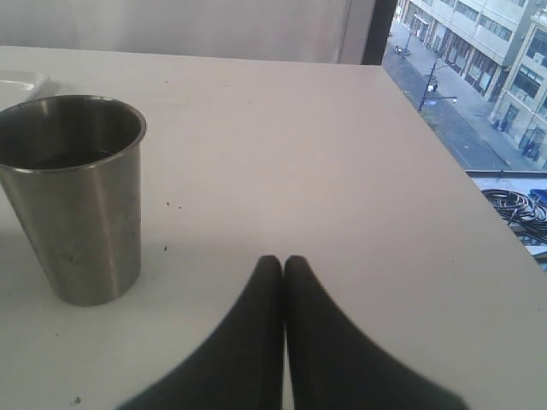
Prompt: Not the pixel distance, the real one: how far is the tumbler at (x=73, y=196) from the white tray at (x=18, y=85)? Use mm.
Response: About 433mm.

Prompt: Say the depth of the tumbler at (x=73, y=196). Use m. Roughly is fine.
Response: Approximately 0.24m.

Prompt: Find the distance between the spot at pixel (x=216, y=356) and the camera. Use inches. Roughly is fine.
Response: Around 3in.

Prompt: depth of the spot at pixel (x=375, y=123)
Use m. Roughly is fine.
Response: 0.57m, roughly.

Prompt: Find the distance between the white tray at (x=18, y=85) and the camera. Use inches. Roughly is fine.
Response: Roughly 23in.

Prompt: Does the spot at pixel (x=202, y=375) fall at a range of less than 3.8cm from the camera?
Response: nope

